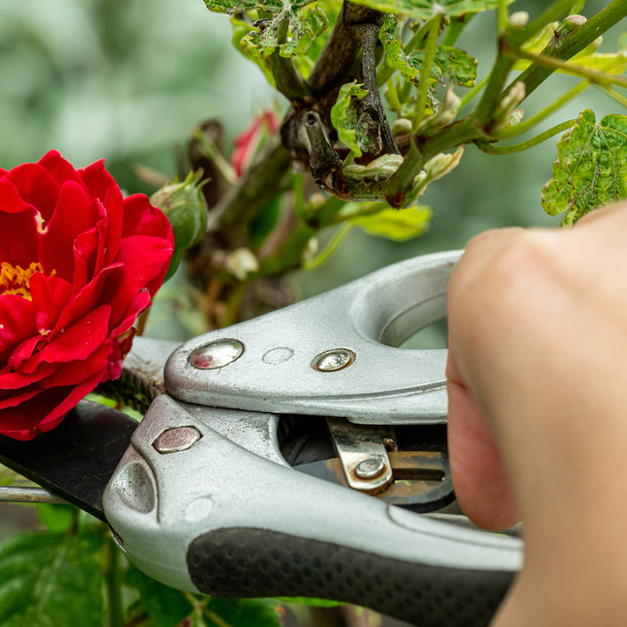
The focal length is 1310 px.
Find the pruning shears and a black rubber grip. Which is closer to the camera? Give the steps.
Pruning shears: at (291, 462), depth ≈ 30.1 cm
Black rubber grip: at (346, 579), depth ≈ 25.5 cm
Compare the depths: 25.5 < 30.1
Closer to the camera: black rubber grip
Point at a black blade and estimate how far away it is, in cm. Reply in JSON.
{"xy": [65, 453], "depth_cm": 30.9}
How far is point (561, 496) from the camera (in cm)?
21.6
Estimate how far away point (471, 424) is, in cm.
25.6
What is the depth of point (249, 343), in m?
0.319
